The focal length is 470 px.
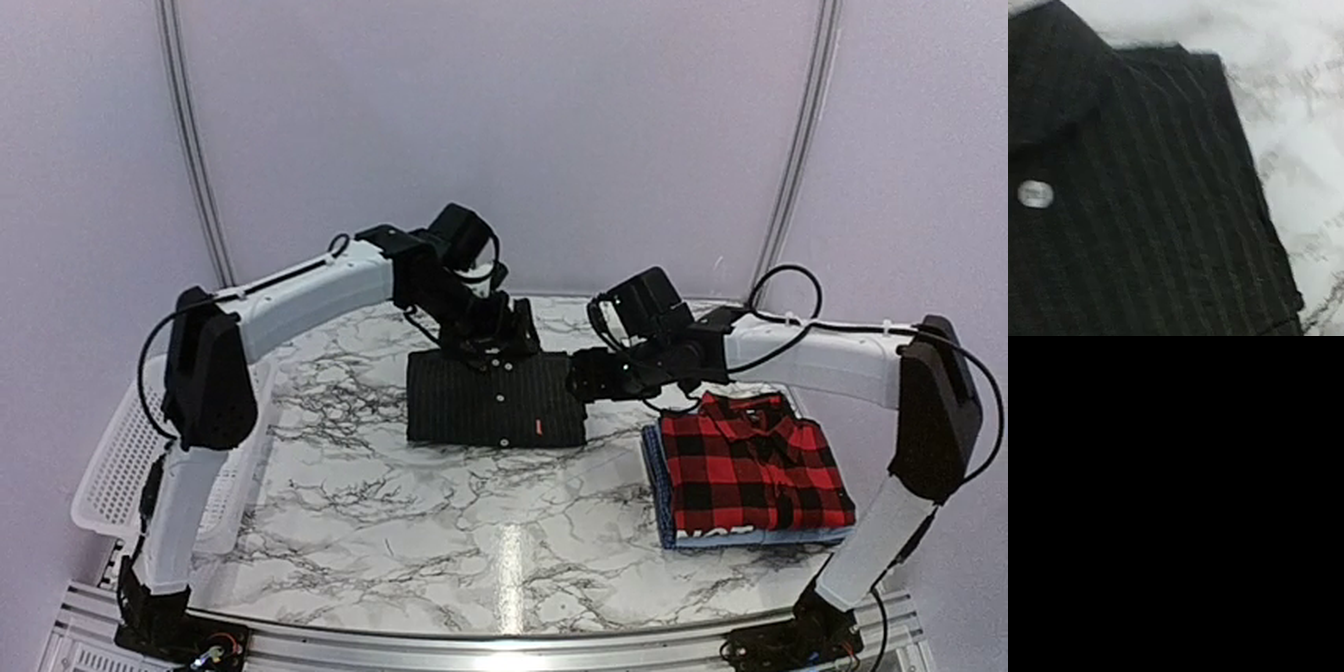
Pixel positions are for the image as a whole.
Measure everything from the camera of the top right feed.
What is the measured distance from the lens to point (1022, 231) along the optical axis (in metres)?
0.187

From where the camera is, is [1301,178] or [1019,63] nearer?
[1019,63]

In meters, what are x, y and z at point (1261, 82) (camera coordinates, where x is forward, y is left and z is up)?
(0.303, -0.055, 0.057)

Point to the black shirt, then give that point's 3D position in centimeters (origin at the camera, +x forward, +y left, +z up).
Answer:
(1025, 275), at (18.3, 6.3, -4.3)

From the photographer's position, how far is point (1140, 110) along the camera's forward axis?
0.227 m

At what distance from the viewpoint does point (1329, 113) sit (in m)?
0.326

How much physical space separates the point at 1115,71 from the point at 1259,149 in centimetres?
11.0

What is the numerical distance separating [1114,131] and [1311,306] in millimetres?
172

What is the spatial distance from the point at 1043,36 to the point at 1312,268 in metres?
0.215

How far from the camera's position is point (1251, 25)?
0.310 metres

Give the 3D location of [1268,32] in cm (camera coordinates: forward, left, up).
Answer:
(31.5, -6.3, 9.6)

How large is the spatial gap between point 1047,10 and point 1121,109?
72mm

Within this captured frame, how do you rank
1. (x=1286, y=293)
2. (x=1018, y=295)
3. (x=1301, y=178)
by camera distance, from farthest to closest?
(x=1301, y=178)
(x=1286, y=293)
(x=1018, y=295)

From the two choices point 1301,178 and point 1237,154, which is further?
point 1301,178

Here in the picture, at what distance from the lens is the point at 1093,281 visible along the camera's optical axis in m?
0.196

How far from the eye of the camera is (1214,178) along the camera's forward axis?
0.780 feet

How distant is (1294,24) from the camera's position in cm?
32.9

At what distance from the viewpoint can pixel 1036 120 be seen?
0.203 m
